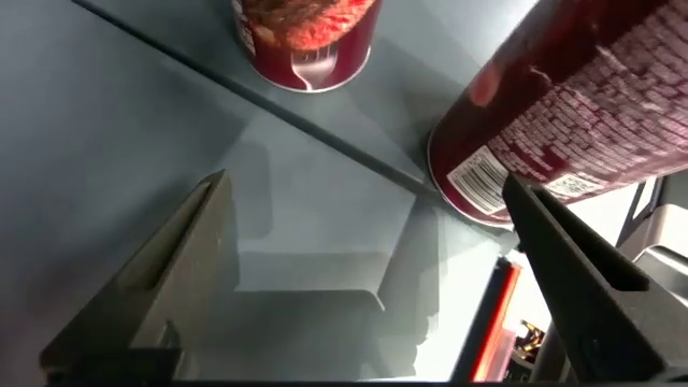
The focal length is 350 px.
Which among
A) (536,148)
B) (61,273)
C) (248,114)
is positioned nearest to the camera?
(536,148)

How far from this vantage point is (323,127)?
177 millimetres

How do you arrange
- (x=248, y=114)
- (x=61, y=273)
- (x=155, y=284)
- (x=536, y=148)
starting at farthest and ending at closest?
(x=248, y=114), (x=61, y=273), (x=536, y=148), (x=155, y=284)

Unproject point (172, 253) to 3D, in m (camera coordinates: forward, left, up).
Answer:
(0.091, 0.045, -0.013)

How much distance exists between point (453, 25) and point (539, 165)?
0.131 metres

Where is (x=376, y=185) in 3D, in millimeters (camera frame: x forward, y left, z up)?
(172, -15, 8)

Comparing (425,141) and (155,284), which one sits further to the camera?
(425,141)

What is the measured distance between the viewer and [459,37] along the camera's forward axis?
205 mm

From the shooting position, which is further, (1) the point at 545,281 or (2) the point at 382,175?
(2) the point at 382,175

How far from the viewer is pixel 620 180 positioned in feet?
0.348

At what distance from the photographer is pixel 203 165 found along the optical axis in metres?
0.164

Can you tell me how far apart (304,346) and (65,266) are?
10.3 centimetres

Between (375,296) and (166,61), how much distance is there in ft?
0.507

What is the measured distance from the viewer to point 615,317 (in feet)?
0.247

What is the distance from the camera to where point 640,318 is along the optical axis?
72 mm

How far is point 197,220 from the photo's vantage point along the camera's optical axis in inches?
3.86

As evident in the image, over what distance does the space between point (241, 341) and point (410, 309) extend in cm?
7.2

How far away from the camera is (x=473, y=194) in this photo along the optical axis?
150 millimetres

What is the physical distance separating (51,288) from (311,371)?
0.109 metres

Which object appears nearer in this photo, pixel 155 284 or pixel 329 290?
pixel 155 284

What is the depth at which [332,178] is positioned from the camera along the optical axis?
0.558ft

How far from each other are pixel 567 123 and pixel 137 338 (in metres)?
0.116

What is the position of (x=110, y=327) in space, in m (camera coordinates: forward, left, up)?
(0.069, 0.046, -0.024)
